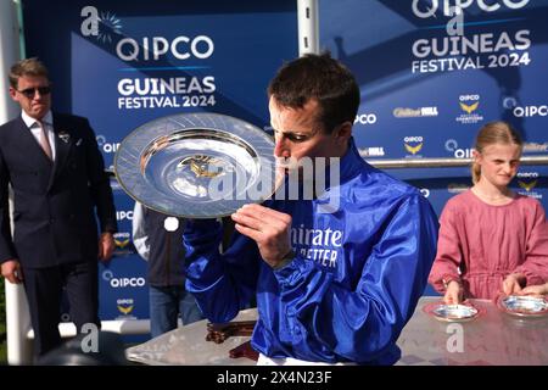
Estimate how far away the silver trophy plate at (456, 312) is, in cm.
255.3
